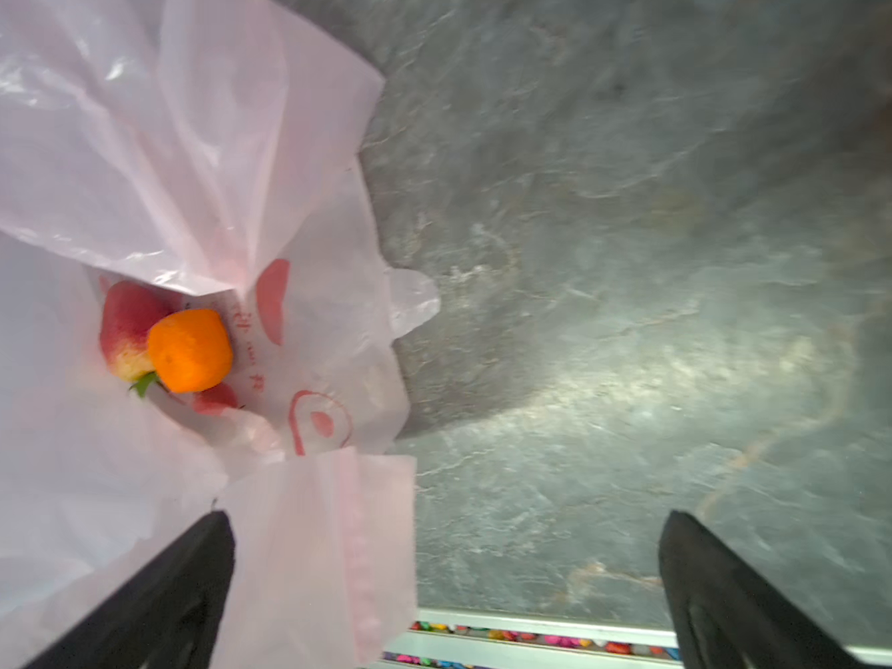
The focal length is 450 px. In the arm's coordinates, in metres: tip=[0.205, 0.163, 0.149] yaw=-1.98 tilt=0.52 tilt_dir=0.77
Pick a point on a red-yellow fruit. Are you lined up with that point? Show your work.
Red-yellow fruit: at (122, 325)
Going straight down, the gripper lands at: (577, 320)
Gap right in the picture ≈ -0.325 m
Gap up in the picture ≈ -0.046 m
Picture right, in the arm's axes = (cos(yaw), sin(yaw)) = (cos(-1.98), sin(-1.98)) = (-0.398, -0.917)
Picture up, in the arm's axes = (-sin(yaw), cos(yaw)) = (0.917, -0.398)
Move = gap right × picture right + gap up × picture up = -0.325 × (-0.398, -0.917) + (-0.046) × (0.917, -0.398) = (0.087, 0.316) m
Goal = tip + move = (0.205, 0.163) + (0.087, 0.316) = (0.292, 0.479) m
Length of the move = √(0.087² + 0.316²) = 0.328 m
Lined up (within 0.02 m)? 0.328 ≥ 0.02, so no
